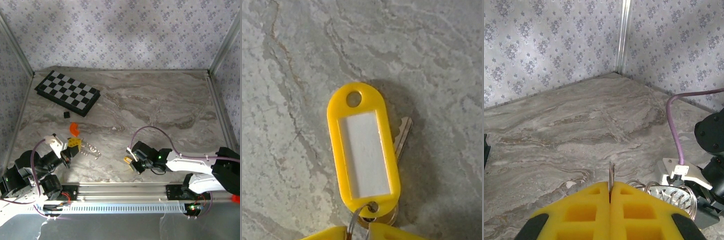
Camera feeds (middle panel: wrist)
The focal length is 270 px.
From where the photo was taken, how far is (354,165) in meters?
0.10

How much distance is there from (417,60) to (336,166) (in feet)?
0.16

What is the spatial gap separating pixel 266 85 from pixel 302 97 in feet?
0.05

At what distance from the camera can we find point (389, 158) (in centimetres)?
9.5

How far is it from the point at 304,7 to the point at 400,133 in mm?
62

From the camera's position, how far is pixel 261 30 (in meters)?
0.11

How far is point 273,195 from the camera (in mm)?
105

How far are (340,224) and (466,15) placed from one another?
0.286 ft

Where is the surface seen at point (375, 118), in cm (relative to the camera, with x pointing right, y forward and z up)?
(0.5, 9.9, 0.0)

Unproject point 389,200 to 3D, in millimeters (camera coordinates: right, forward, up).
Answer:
(10, 93, -28)

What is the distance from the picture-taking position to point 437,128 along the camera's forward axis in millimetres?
95

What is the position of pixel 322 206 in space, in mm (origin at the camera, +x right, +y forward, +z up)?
(-15, 101, -33)

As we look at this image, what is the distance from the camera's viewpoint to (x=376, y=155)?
98mm

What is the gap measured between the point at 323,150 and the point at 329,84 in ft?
0.08

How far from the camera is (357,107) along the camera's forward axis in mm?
99

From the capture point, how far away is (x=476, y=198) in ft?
0.30

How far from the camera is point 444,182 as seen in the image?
3.69 inches
